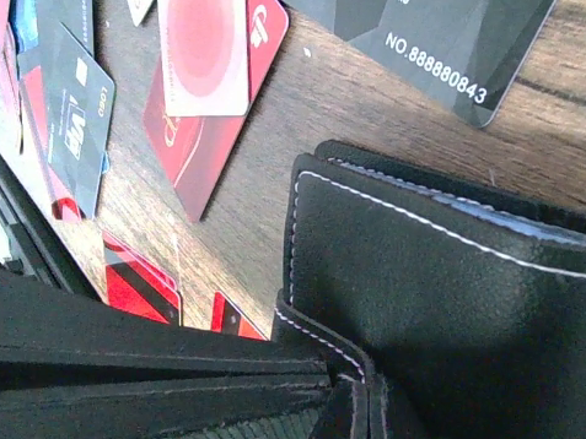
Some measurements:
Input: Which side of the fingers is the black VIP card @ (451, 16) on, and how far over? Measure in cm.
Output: Right by 1.5cm.
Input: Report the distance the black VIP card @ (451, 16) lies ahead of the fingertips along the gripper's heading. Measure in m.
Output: 0.027m.
